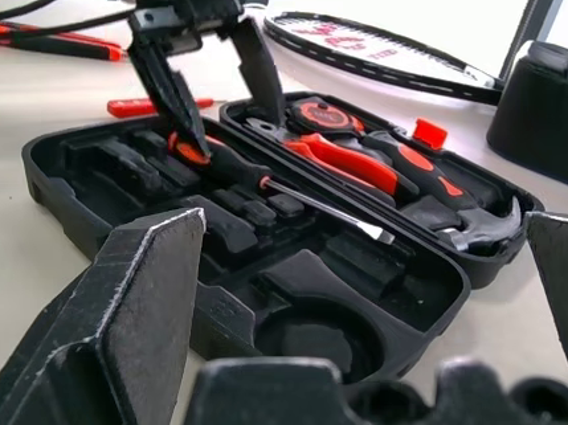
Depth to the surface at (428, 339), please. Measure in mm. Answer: 222 mm
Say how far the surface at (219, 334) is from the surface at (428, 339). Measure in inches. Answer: 3.5 in
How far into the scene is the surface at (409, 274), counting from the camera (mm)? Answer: 277 mm
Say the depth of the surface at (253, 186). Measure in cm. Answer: 29.9 cm
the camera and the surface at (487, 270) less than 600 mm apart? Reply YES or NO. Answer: YES
